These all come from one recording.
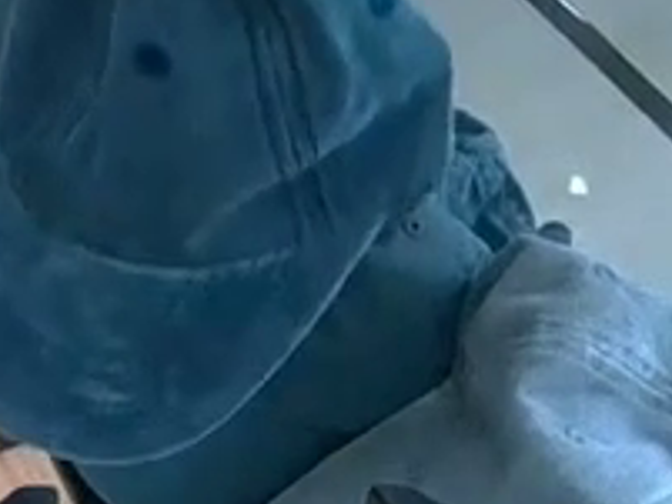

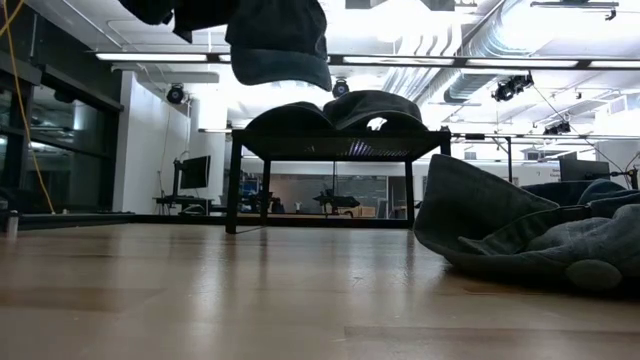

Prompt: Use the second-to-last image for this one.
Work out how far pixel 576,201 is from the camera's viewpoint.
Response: Pixel 576,201 has a depth from the camera of 7.0 feet.

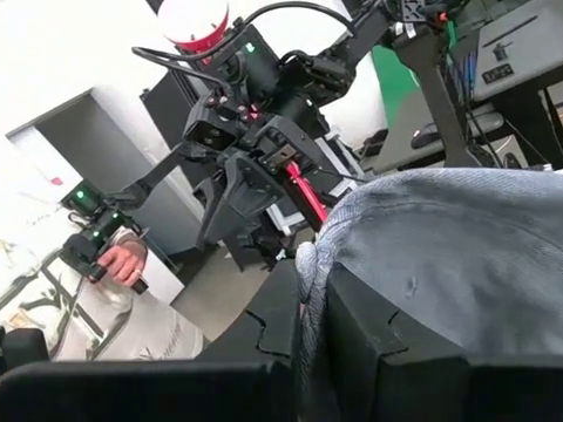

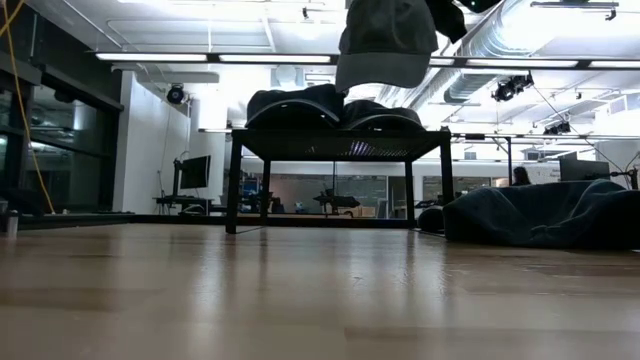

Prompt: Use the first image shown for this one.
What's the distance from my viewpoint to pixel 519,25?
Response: From the lens, pixel 519,25 is about 8.0 feet away.

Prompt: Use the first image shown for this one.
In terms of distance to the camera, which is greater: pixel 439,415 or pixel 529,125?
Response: Comparing pixel 529,125 and pixel 439,415, the more distant object is pixel 529,125.

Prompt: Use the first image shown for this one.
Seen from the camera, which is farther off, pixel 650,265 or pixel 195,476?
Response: Comparing pixel 195,476 and pixel 650,265, the more distant object is pixel 650,265.

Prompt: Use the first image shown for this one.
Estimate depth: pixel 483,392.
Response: The distance from the camera to pixel 483,392 is 1.2 feet.

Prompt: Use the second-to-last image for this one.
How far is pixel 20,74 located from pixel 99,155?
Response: Straight-line distance, pixel 20,74 to pixel 99,155: 3.3 feet.

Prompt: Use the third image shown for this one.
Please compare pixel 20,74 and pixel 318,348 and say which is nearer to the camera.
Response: Between pixel 20,74 and pixel 318,348, the one that comes first in depth is pixel 318,348.

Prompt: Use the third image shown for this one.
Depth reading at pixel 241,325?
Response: Pixel 241,325 lies at roughly 0.2 feet from the camera.

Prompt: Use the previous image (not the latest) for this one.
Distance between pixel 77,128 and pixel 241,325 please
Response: The estimated distance from pixel 241,325 to pixel 77,128 is 14.7 feet.

